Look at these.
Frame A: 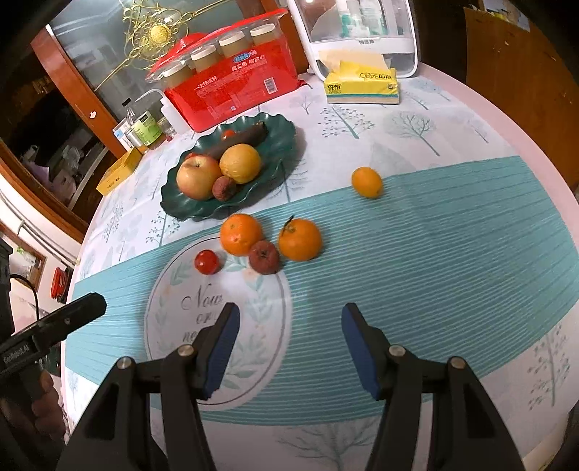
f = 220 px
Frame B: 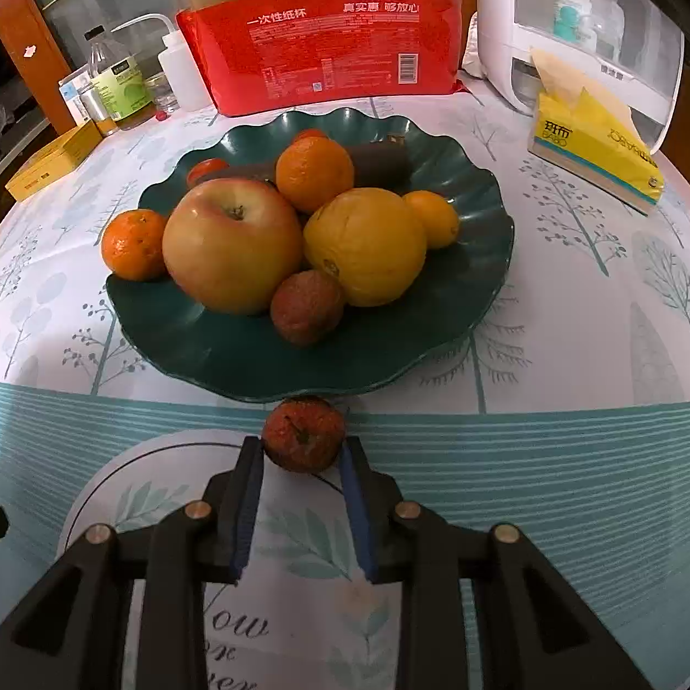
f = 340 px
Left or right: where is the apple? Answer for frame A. left
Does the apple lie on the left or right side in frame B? left
